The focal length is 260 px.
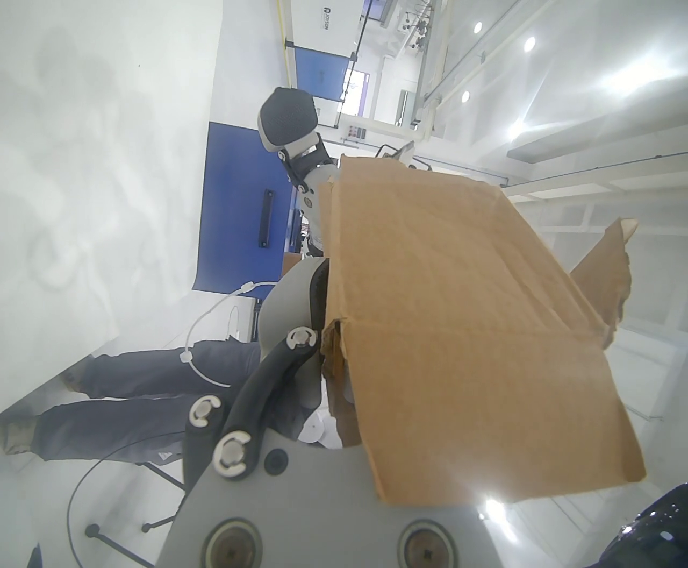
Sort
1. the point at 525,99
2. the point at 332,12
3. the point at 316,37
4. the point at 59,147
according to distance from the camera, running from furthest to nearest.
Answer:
the point at 525,99 > the point at 316,37 > the point at 332,12 > the point at 59,147

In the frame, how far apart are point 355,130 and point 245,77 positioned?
3.51 m

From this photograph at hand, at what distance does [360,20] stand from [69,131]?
436.5 cm

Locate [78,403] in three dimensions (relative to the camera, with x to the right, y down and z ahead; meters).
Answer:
(-0.862, 0.404, 0.806)

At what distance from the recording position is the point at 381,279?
0.08 meters

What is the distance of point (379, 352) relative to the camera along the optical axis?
0.07 m

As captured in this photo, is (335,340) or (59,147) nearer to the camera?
(335,340)

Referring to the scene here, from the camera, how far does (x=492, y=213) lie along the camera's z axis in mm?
104

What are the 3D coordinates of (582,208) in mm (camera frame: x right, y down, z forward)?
(4377, -1321, 4260)

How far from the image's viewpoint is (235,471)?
0.05 m

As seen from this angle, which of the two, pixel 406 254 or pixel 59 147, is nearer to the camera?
pixel 406 254

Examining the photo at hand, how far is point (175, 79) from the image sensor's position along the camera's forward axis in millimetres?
362

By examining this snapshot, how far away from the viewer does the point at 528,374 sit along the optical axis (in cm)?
6.7

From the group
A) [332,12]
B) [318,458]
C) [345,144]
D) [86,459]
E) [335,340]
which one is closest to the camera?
[318,458]

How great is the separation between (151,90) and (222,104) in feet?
7.53

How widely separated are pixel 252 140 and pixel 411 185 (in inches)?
23.40

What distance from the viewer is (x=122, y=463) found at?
1372mm

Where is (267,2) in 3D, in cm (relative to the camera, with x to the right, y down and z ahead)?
(-72.8, -309.7, 260.6)

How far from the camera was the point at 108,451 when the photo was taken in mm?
737

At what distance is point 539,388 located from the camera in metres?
0.07

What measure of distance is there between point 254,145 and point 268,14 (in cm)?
350.9

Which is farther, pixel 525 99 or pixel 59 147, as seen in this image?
pixel 525 99
